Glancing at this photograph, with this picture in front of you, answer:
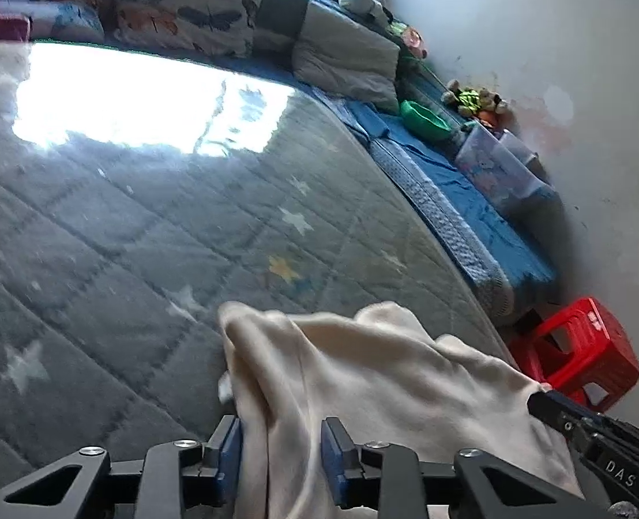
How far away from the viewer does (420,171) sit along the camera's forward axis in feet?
5.348

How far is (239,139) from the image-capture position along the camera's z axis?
37.9 cm

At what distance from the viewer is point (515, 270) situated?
4.809 ft

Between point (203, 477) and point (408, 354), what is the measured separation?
17.2 centimetres

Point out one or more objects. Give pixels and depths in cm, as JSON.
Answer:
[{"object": "red plastic stool", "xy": [578, 352], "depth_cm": 122.6}, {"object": "cream garment", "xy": [365, 379], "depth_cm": 22.1}]

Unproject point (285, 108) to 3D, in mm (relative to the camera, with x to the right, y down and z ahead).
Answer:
(-38, -182, 493)

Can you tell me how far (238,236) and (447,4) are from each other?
270.5 centimetres

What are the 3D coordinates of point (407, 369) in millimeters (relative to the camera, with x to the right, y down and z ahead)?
(51, 62, 236)

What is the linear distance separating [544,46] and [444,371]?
90.29 inches

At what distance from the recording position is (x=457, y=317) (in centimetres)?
35.6

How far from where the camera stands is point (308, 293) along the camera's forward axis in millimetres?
275

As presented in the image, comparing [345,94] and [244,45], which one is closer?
[244,45]

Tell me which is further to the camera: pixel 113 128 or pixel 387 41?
pixel 387 41

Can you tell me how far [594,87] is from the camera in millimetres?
1658

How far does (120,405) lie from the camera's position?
0.529 ft

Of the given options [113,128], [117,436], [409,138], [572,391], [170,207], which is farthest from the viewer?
[409,138]

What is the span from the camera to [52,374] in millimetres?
153

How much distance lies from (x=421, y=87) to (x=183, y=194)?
89.58 inches
